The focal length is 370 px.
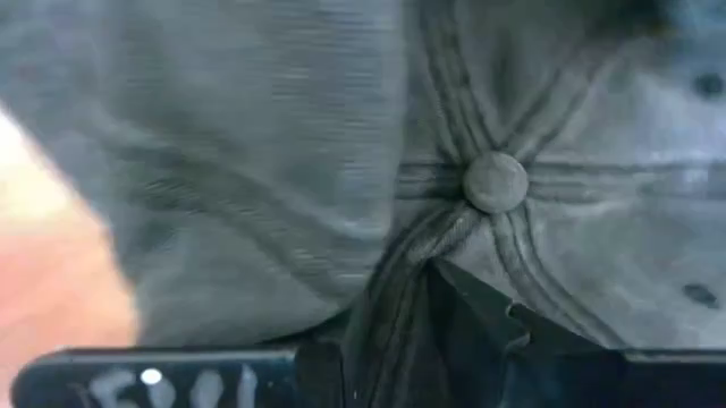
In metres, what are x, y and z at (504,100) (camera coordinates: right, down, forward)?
(0.042, -0.033, 0.112)

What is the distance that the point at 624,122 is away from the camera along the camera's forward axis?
120 millimetres

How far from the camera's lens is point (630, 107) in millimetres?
122

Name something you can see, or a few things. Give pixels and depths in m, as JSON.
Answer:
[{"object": "top button", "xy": [497, 180], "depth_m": 0.106}]

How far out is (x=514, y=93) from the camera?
113 millimetres

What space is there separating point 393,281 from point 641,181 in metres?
0.088

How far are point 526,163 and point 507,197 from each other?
0.015 metres

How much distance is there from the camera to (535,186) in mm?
112

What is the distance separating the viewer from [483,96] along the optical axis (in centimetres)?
11.0

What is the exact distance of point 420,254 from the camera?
0.102 m

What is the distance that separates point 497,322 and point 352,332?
0.028m

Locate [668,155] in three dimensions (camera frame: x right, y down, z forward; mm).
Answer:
(97, -17, 117)

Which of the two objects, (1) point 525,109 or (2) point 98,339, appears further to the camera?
(1) point 525,109

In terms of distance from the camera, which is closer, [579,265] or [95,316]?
[95,316]

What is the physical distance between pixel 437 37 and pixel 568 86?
0.163 feet

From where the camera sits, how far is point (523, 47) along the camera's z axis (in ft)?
0.368

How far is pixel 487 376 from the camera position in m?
0.068
